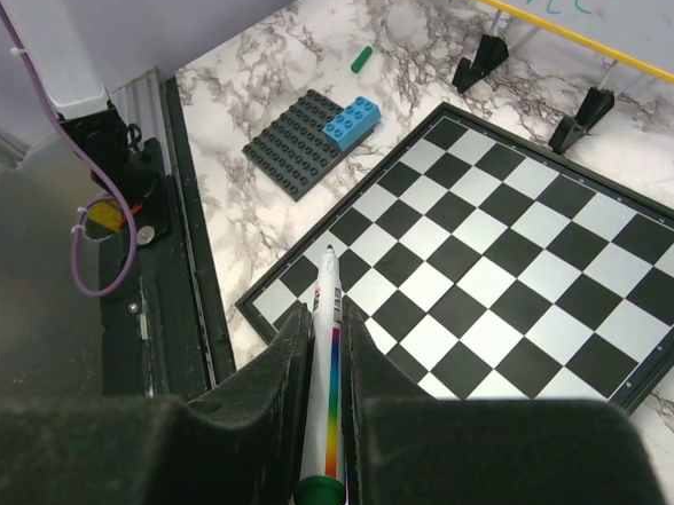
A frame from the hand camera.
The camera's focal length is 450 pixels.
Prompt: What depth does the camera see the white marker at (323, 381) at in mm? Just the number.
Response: 112

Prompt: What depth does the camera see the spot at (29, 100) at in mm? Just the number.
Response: 775

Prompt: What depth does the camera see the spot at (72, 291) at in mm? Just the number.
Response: 597

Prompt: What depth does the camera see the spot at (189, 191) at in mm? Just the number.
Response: 632

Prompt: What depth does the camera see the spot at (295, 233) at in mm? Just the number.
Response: 510

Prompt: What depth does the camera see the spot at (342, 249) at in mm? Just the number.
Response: 450

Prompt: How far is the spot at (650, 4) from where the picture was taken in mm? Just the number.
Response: 334

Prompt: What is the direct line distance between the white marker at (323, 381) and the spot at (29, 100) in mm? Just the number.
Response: 892

